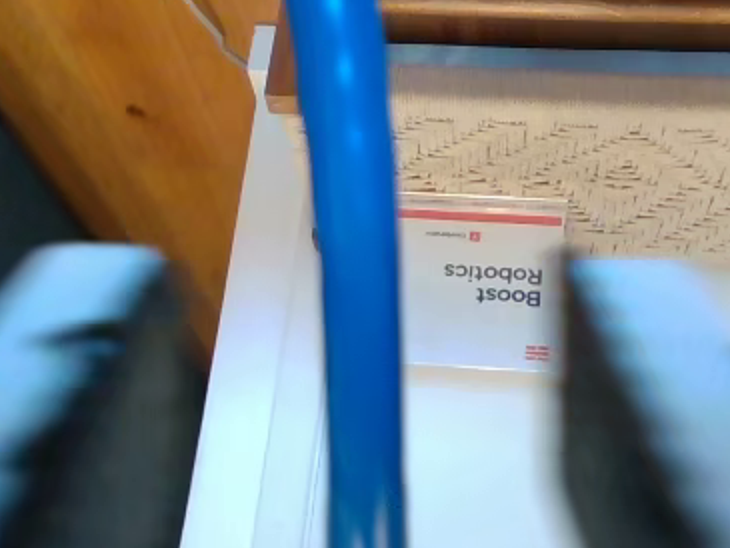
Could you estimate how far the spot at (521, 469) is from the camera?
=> 5.5 ft.
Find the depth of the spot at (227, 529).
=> 5.4 ft.
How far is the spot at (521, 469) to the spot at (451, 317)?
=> 0.8 ft.
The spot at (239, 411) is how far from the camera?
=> 5.7 ft.
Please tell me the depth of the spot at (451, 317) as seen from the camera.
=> 5.7 ft.
